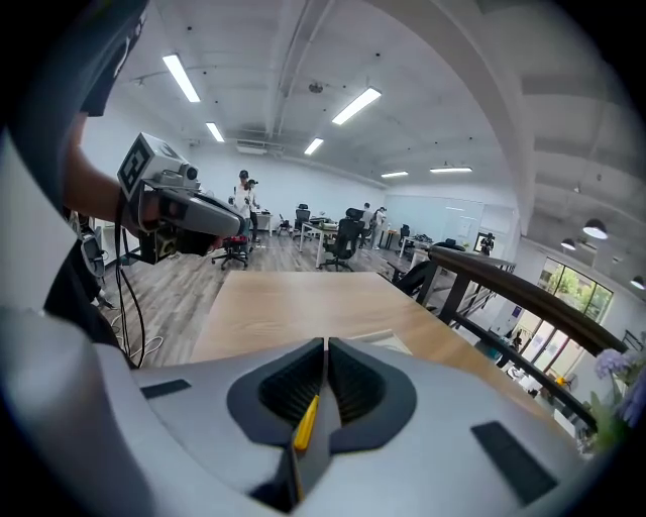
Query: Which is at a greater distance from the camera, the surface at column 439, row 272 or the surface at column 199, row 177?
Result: the surface at column 199, row 177
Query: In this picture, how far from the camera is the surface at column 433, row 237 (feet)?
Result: 14.6ft
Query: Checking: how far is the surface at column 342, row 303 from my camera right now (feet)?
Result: 1.8ft
